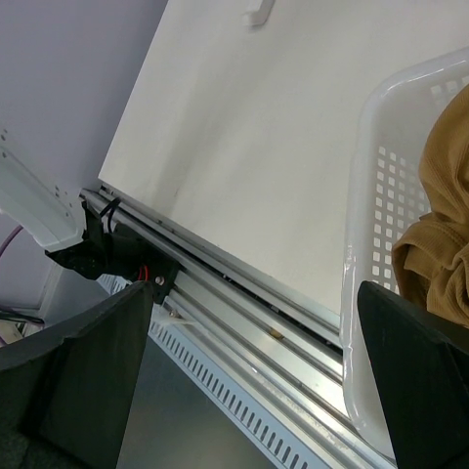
**Measured only along the gripper's pointing direction, how far away from the fingertips is the white plastic basket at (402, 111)? Measure in centimeters. Digits only.**
18.0

**Give the horizontal offset in the image from the fingertips to the white plastic basket. Measure in centimeters. Digits only. Use signs: + is right.**
+11.2

